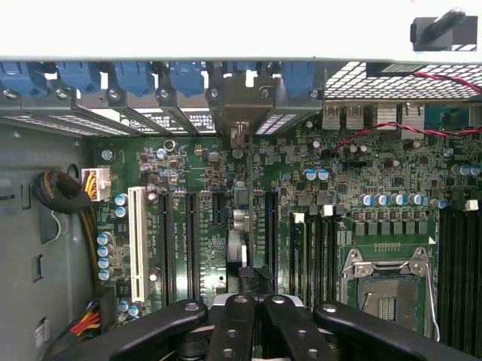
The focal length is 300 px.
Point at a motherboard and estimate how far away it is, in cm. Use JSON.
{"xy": [340, 222], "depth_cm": 23.6}
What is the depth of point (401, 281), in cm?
24.0
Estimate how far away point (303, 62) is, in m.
0.106
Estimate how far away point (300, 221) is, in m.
0.215
